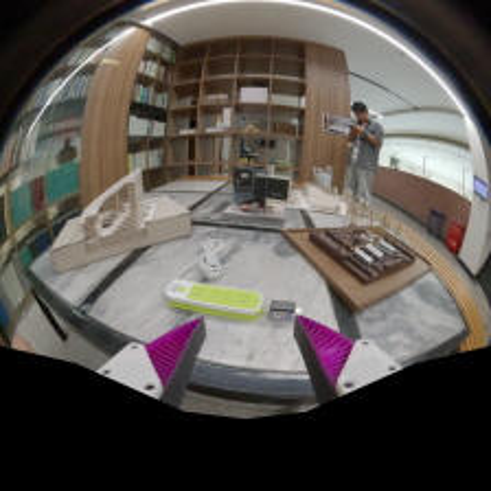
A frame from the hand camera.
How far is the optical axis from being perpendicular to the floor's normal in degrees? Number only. 28
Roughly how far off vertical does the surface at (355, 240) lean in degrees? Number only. 89
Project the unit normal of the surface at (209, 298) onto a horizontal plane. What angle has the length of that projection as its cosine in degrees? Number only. 89
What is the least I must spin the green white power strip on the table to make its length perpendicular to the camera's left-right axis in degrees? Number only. 83
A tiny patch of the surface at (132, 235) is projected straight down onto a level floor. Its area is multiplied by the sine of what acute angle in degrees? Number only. 1
